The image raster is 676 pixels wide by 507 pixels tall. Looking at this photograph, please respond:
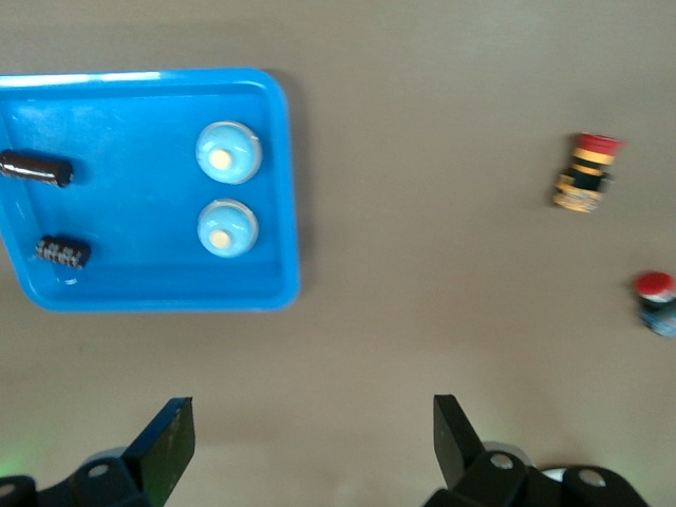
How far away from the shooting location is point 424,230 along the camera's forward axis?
1.557ft

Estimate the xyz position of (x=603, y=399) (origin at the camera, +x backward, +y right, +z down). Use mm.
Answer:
(-568, 369, 203)

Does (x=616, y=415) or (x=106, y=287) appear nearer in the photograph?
(x=106, y=287)

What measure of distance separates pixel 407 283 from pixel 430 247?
0.054 m

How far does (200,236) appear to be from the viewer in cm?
44.7

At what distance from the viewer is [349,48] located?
401 millimetres

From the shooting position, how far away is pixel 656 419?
0.580 meters

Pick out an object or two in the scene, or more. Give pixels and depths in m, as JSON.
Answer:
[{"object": "capacitor", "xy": [37, 168], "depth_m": 0.428}, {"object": "tray", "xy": [138, 127], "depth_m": 0.433}]

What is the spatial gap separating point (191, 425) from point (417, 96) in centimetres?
37.5

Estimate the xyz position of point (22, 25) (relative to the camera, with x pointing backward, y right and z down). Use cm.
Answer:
(-40.0, -31.3, -22.6)

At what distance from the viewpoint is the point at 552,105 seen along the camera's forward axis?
1.366 feet

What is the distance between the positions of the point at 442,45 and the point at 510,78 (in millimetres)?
77

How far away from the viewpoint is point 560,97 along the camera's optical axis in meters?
0.413

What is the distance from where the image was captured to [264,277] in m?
0.496

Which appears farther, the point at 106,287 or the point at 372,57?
the point at 106,287

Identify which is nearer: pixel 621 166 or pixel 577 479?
pixel 577 479

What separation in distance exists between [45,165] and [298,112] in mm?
274

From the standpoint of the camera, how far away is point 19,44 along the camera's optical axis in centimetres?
40.7
